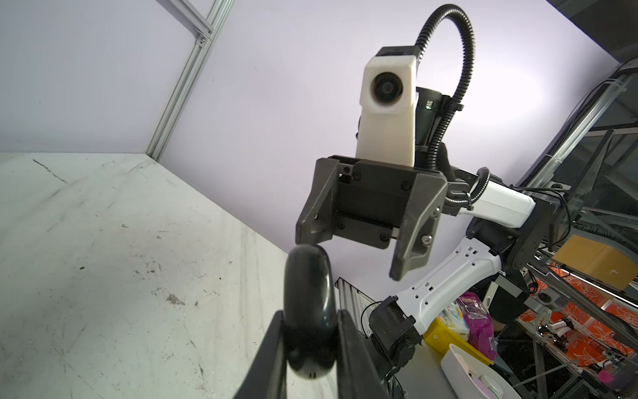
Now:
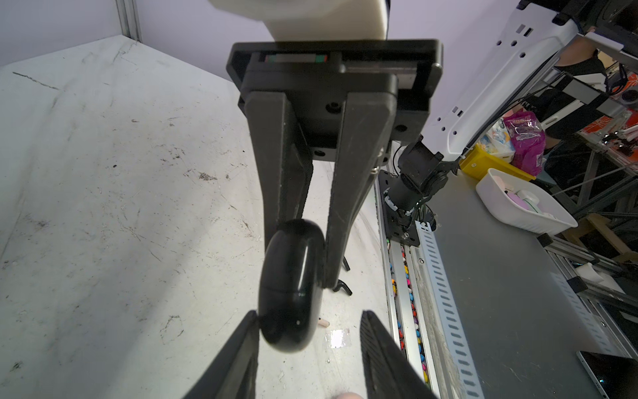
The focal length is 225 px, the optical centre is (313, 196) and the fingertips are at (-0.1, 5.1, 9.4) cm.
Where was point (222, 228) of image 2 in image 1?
[171, 371]
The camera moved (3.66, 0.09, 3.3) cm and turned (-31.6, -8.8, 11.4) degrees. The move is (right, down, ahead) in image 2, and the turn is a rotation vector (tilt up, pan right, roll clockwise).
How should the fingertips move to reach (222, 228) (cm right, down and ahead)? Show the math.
Match in image 1: (171, 371)
Lens distortion: small, but non-square pixels can throw off triangulation
Depth ≈ 32.5 cm
Right of the camera ≈ -13.1 cm
Down from the camera ≈ 4.4 cm
Offset = (right, down, depth) − fingertips = (-13.1, 4.4, 32.5) − (-0.1, 5.1, 9.4) = (-13.0, -0.7, 23.1) cm
Is that point where the fingertips would close? no
